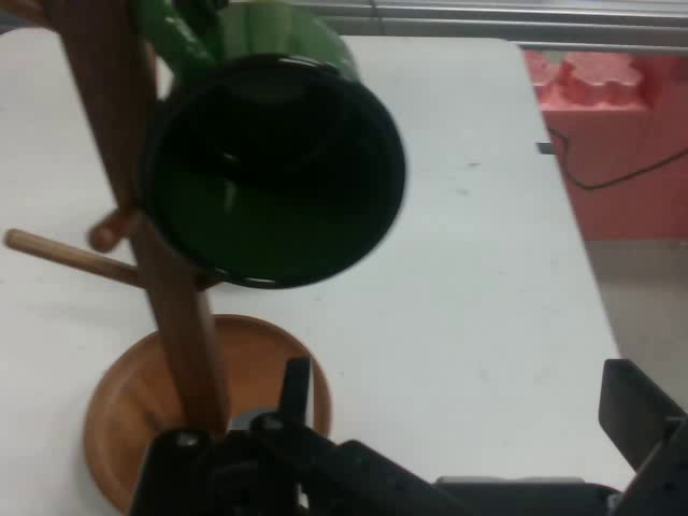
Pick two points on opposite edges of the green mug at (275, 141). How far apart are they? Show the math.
Actual size ~ 8.0 cm
Opposite edges: (146, 146), (398, 138)
Size in the image = sqrt((398 - 146)**2 + (146 - 138)**2) = 252 px
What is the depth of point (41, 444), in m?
0.399
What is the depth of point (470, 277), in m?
0.498
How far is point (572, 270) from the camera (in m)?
0.504
